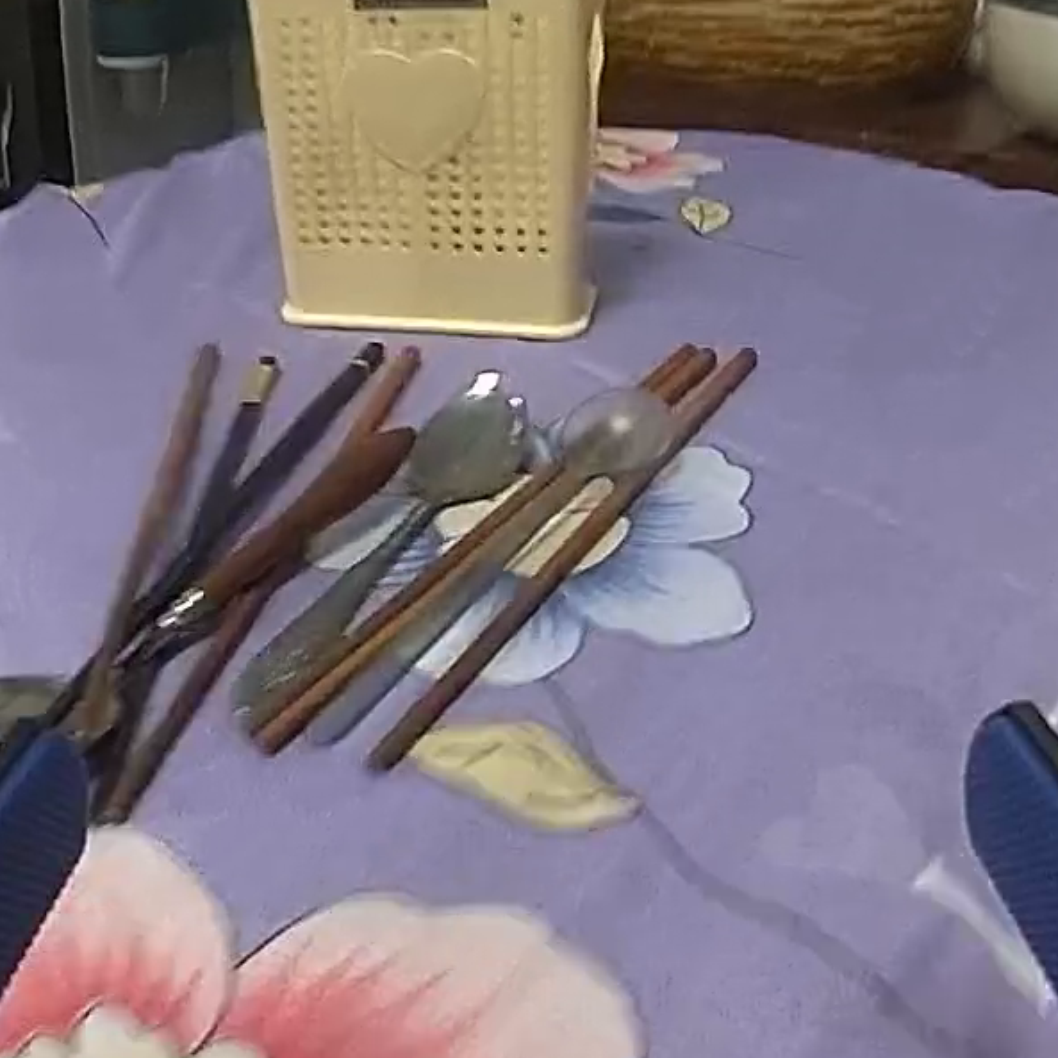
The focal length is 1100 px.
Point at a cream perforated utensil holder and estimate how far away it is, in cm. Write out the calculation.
Location: (425, 140)
Opposite edges: (264, 141), (594, 145)
Size in the image = √((594 - 264)² + (145 - 141)²) = 330 px
Actual size ≈ 13.5 cm
Distance from the camera = focal length × actual size / size in the image = 1100 × 13.5 / 330 = 45.0 cm
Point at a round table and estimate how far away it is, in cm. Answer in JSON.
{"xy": [978, 452], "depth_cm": 34.3}
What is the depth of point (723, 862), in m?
0.20
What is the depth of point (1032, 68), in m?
0.76
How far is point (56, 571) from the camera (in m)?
0.30
